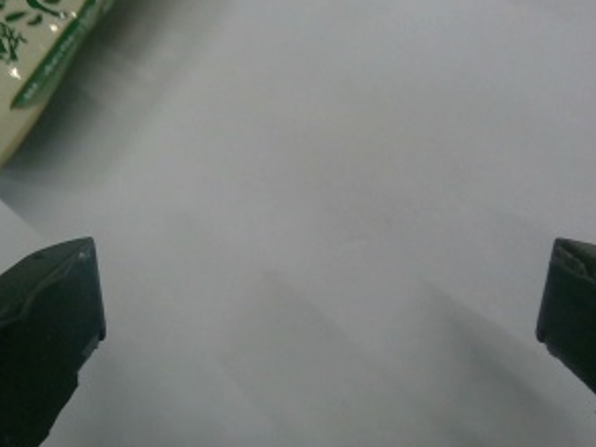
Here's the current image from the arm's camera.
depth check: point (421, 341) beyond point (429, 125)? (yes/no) No
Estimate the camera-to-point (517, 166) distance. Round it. The camera is separated from point (517, 166) by 14 centimeters.
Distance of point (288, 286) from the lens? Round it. From the viewpoint of this photo, point (288, 286) is 13 centimeters away.
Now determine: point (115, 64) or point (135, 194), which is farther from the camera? Measured from the camera, the farther of point (115, 64) and point (135, 194) is point (115, 64).
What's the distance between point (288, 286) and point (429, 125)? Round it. Measured in 3D, the distance from point (288, 286) to point (429, 125) is 7 centimeters.
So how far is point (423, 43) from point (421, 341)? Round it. Going straight from point (423, 43) to point (421, 341) covers 11 centimeters.
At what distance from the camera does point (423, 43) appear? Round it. From the viewpoint of this photo, point (423, 43) is 17 centimeters away.
